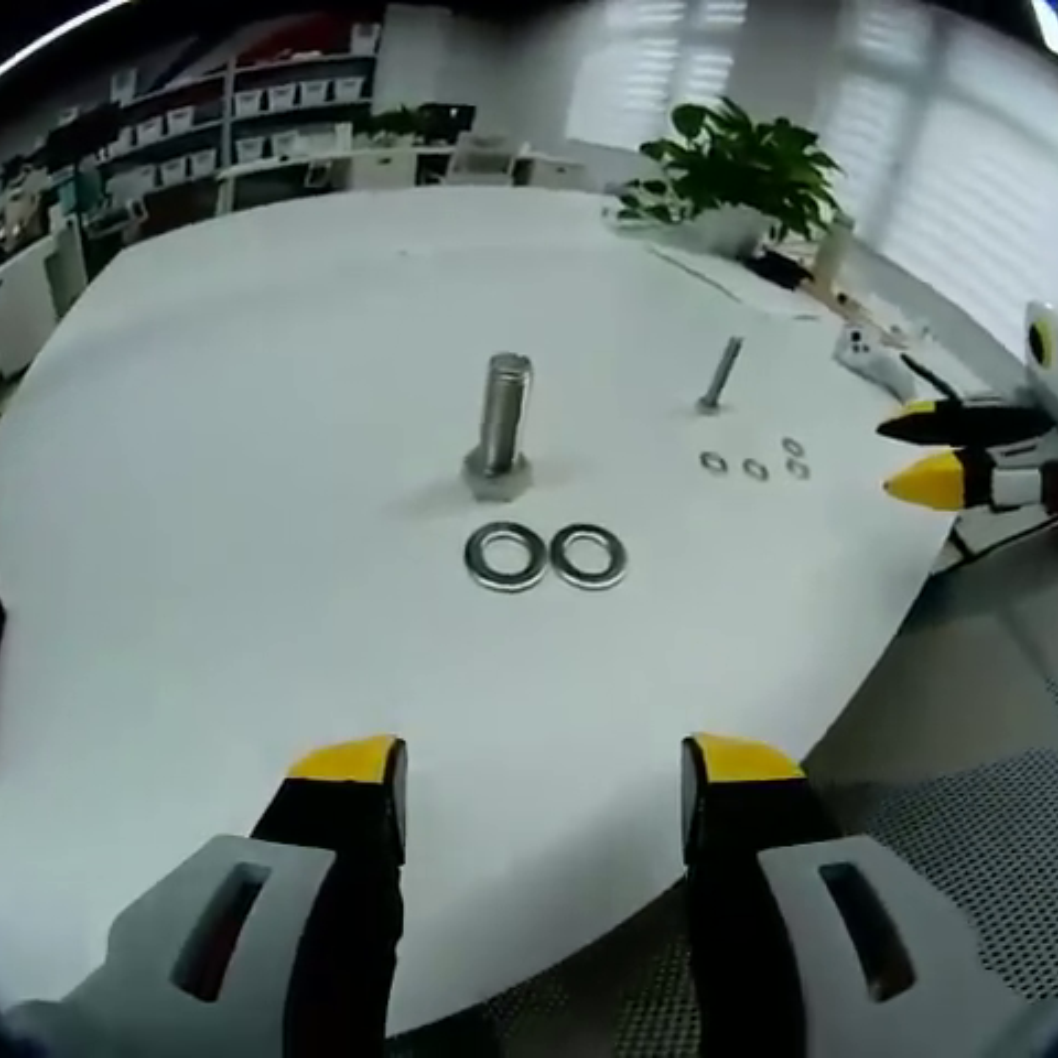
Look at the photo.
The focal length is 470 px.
If the lens is focused on the plant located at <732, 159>, should I tell the photographer to turn the focus farther or nearer to sharpen the washer located at <492, 578>?
(a) nearer (b) farther
a
Which has less clearance from the photo's top edge, the plant or the washer located at <492, 578>?
(a) the plant (b) the washer
a
Would sliding the plant a little rightward in the image bring it nearer to the washer located at <492, 578>?
(a) no (b) yes
a
Were this image turned on its side counterclockwise, would the washer located at <492, 578> be shown above or below the plant?
(a) below (b) above
a
To get the plant sharp after focusing on the washer located at <492, 578>, would the focus have to move farther out?
(a) yes (b) no
a
